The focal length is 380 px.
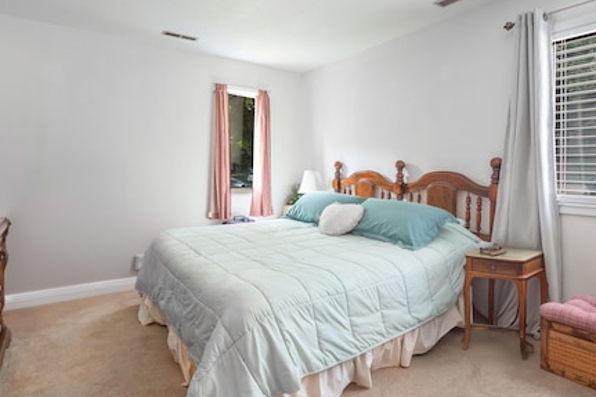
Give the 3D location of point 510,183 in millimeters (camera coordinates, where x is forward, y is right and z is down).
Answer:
(2659, 1543, -114)

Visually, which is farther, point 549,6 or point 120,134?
point 120,134

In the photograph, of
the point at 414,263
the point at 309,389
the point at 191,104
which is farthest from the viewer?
the point at 191,104

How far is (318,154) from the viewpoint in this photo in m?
4.84

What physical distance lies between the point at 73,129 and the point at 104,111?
32 cm

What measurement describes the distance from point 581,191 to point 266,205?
324 cm

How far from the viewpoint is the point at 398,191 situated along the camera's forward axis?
3.63m

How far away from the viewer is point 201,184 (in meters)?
4.34

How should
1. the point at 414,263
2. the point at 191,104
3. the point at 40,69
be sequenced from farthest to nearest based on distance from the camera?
the point at 191,104 > the point at 40,69 > the point at 414,263

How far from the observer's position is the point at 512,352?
8.12 feet

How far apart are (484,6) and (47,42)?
12.5 ft

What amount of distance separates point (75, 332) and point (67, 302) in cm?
79

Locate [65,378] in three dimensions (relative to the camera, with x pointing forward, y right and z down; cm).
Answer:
(235, -135, 105)

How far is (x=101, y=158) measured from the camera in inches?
149

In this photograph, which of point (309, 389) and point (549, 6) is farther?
point (549, 6)

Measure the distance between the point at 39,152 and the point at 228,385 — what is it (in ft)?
9.82

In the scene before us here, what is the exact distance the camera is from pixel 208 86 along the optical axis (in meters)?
4.29

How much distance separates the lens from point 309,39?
12.2ft

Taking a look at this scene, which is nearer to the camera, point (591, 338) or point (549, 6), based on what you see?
point (591, 338)

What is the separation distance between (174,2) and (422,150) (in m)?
2.45

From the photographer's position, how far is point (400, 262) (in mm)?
2417

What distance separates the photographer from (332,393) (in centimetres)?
201

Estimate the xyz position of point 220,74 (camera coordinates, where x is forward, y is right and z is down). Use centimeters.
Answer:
(437, -89, -145)
